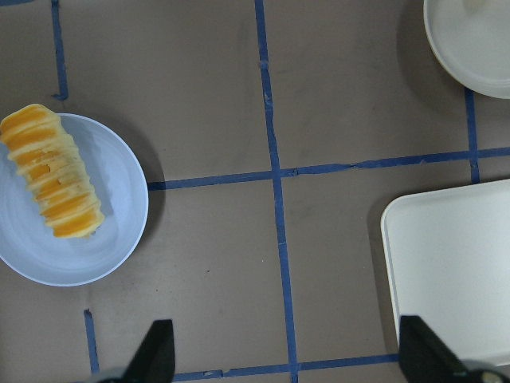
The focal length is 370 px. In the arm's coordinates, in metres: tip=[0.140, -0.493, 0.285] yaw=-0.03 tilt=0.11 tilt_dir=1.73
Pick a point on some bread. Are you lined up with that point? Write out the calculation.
Bread: pixel (45, 153)
Going straight down, the gripper lands at: (272, 242)
Gap right in the picture: about -0.242 m
Gap up in the picture: about 0.105 m
Picture right, in the arm's axes = (cos(yaw), sin(yaw)) = (cos(-0.03), sin(-0.03)) = (1.000, -0.030)
Picture up, in the arm's axes = (-sin(yaw), cos(yaw)) = (0.030, 1.000)
Move = gap right * picture right + gap up * picture up = -0.242 * (1.000, -0.030) + 0.105 * (0.030, 1.000) = (-0.239, 0.112) m
Goal = tip + move = (0.140, -0.493) + (-0.239, 0.112) = (-0.099, -0.381) m
Length of the move = sqrt((-0.239)^2 + 0.112^2) = 0.264 m
Lined up (within 0.02 m)? 0.264 >= 0.02, so no
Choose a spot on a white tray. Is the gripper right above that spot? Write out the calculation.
White tray: pixel (447, 237)
Going straight down, the gripper lands at: (272, 242)
Gap right in the picture: about 0.210 m
Gap up in the picture: about 0.004 m
Picture right, in the arm's axes = (cos(yaw), sin(yaw)) = (cos(-0.03), sin(-0.03)) = (1.000, -0.030)
Picture up, in the arm's axes = (-sin(yaw), cos(yaw)) = (0.030, 1.000)
Move = gap right * picture right + gap up * picture up = 0.210 * (1.000, -0.030) + 0.004 * (0.030, 1.000) = (0.210, -0.002) m
Goal = tip + move = (0.140, -0.493) + (0.210, -0.002) = (0.350, -0.495) m
Length of the move = sqrt(0.210^2 + (-0.002)^2) = 0.210 m
Lined up (within 0.02 m)? 0.210 >= 0.02, so no
